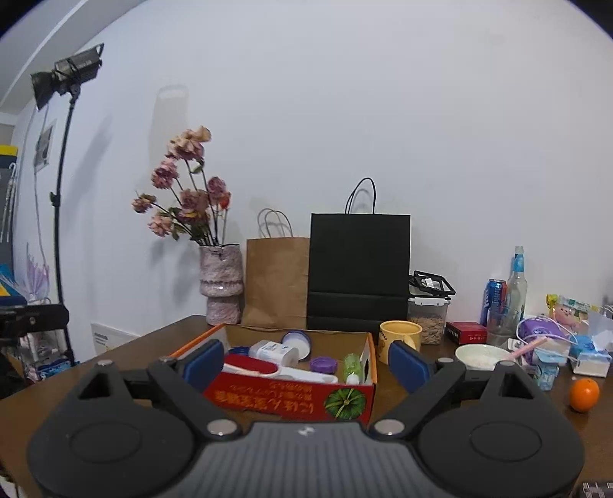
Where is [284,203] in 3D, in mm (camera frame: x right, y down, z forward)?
(-70, -216, 824)

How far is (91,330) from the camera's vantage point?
1.177 meters

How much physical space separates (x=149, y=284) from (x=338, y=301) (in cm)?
76.9

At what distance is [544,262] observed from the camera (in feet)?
2.096

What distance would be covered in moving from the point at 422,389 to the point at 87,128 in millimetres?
1777

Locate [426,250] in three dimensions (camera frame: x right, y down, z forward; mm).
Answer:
(328, -71, 741)

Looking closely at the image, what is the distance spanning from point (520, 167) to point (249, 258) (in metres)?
0.878

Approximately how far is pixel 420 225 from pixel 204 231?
61.3 centimetres

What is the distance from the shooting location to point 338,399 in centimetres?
36.4

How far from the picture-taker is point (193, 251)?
3.065 feet

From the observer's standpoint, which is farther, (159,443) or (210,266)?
(210,266)

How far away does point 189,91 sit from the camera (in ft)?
2.821

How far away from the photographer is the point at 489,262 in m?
0.694

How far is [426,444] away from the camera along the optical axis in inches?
1.90

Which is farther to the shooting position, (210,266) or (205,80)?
(205,80)

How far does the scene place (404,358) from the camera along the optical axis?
120mm

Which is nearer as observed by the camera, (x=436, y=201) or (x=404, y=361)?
(x=404, y=361)

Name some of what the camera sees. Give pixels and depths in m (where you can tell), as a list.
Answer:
- red cardboard box (268, 398): 0.382 m
- purple lid (323, 364): 0.535 m
- white bottle (274, 352): 0.536 m
- yellow mug (400, 335)
- white bowl (482, 356): 0.461 m
- green tube (353, 367): 0.491 m
